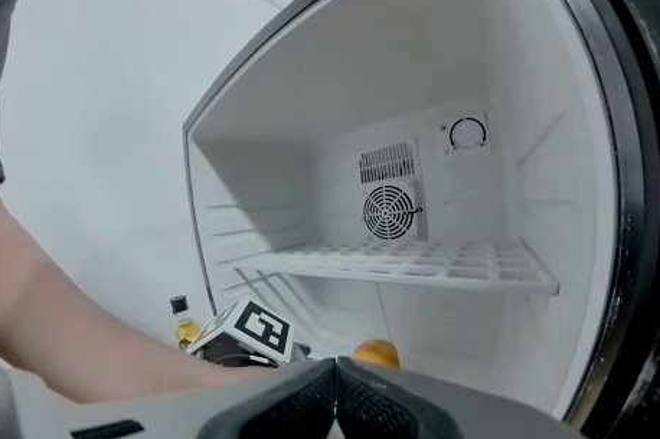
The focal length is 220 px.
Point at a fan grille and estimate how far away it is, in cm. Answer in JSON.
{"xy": [386, 213], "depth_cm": 29.9}
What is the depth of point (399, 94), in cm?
21.0
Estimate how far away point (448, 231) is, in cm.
25.9
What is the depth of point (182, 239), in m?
0.47
